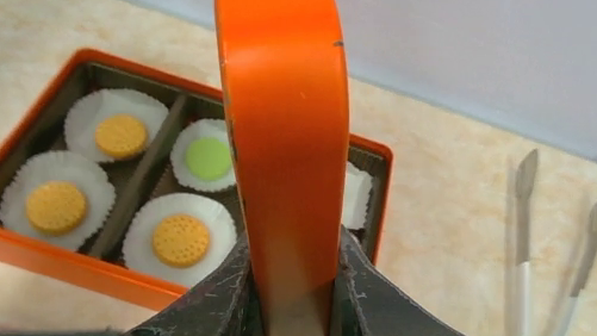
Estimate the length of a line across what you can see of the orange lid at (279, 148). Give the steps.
Actual size ≈ 1.6 cm
Opposite edges: (234, 153), (348, 142)
Apparent size = √((348 - 234)² + (153 - 142)²) = 115 px
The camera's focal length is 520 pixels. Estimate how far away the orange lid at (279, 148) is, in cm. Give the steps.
Distance = focal length × actual size / apparent size = 520 × 1.6 / 115 = 7.2 cm
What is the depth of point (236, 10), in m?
0.069
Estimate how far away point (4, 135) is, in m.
0.480
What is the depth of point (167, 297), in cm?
38.3
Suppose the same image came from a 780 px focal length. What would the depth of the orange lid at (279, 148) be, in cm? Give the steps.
Distance = focal length × actual size / apparent size = 780 × 1.6 / 115 = 10.9 cm
